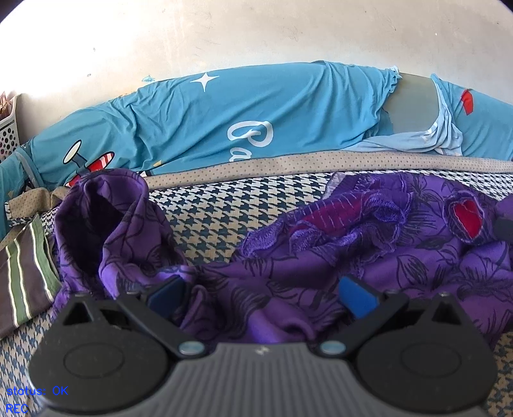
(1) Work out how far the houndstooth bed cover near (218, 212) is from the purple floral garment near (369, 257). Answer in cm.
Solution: approximately 20.0 cm
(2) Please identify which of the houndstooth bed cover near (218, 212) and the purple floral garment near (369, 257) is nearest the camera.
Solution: the purple floral garment
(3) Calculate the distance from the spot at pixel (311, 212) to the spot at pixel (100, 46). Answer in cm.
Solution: approximately 56.8 cm
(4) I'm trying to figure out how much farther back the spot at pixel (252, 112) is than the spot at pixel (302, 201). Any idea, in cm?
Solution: approximately 4.9 cm
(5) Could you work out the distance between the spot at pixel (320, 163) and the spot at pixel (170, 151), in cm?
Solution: approximately 26.3 cm
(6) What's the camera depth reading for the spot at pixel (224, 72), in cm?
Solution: approximately 35.5 cm
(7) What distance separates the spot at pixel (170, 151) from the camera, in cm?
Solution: approximately 39.6 cm
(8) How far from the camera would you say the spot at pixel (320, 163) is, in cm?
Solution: approximately 37.3 cm
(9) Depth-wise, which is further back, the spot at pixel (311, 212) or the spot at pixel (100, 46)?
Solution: the spot at pixel (100, 46)
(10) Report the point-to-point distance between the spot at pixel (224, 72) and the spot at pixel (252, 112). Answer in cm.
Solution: approximately 9.3 cm
